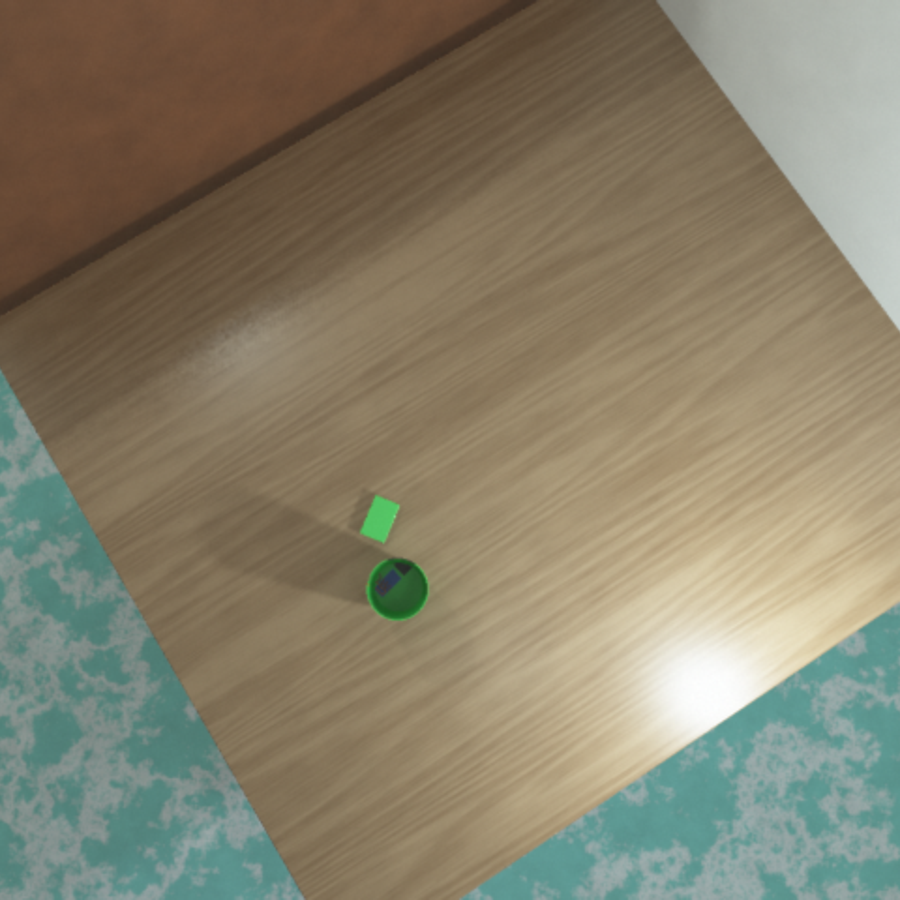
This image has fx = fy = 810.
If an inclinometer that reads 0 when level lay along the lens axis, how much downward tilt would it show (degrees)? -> 82
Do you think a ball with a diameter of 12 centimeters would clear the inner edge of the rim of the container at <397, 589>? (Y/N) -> N
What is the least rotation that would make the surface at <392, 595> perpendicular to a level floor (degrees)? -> 89
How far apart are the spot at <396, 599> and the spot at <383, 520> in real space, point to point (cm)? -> 10
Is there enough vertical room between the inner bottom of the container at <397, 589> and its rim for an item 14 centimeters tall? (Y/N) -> N
